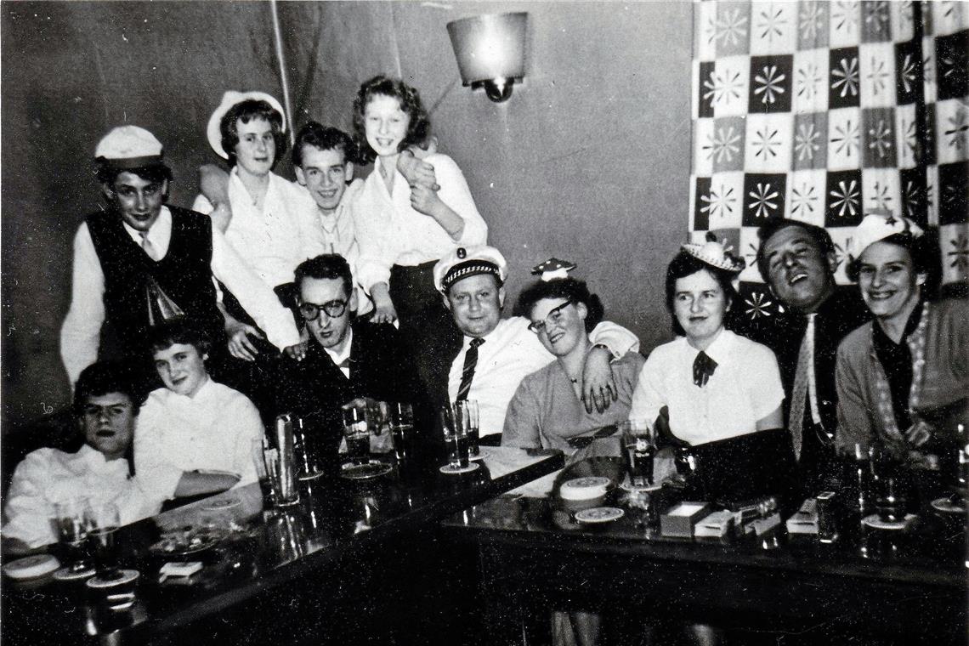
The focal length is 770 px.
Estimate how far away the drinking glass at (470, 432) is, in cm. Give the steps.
Opposite edges: (462, 400), (477, 458)
Real size ≈ 19.5 cm
Size in pixels = sqrt((477 - 462)^2 + (458 - 400)^2) = 60 px
Depth = focal length * real size / size in pixels = 770 * 19.5 / 60 = 250.2 cm
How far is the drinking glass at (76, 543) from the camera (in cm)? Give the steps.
Opposite edges: (71, 499), (79, 577)
Real size ≈ 19.2 cm
Size in pixels = sqrt((79 - 71)^2 + (577 - 499)^2) = 78 px
Depth = focal length * real size / size in pixels = 770 * 19.2 / 78 = 189.5 cm
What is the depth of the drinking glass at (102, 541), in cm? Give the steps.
Opposite edges: (104, 503), (103, 580)
Real size ≈ 17.4 cm
Size in pixels = sqrt((104 - 103)^2 + (580 - 503)^2) = 77 px
Depth = focal length * real size / size in pixels = 770 * 17.4 / 77 = 174.0 cm
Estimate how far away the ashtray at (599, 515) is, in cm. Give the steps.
Opposite edges: (574, 518), (624, 512)
Real size ≈ 11.7 cm
Size in pixels = sqrt((624 - 574)^2 + (518 - 512)^2) = 50 px
Depth = focal length * real size / size in pixels = 770 * 11.7 / 50 = 180.2 cm
